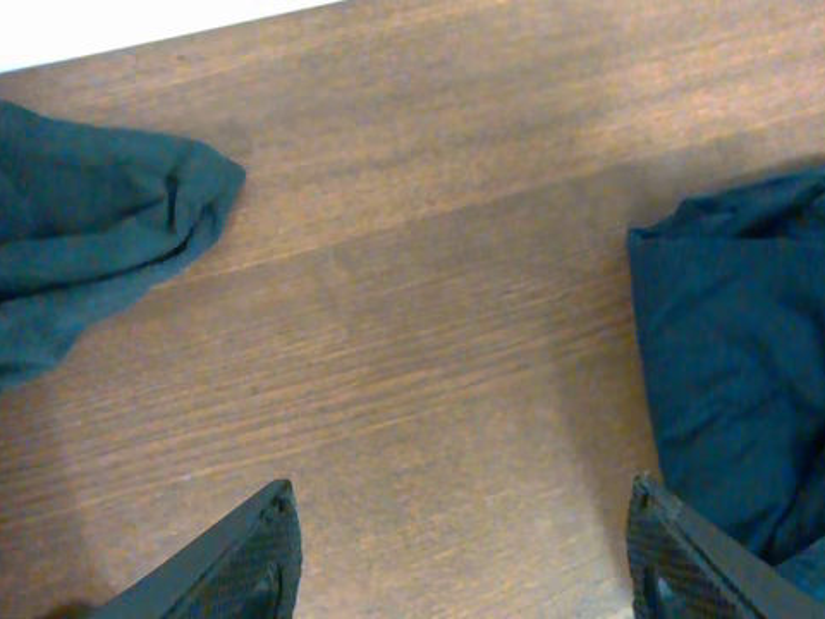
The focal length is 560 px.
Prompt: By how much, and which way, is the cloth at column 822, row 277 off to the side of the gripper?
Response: 14.7 cm right

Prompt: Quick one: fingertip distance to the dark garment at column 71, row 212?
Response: 29.1 cm

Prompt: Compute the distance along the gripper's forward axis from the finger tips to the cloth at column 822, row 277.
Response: 14.2 cm

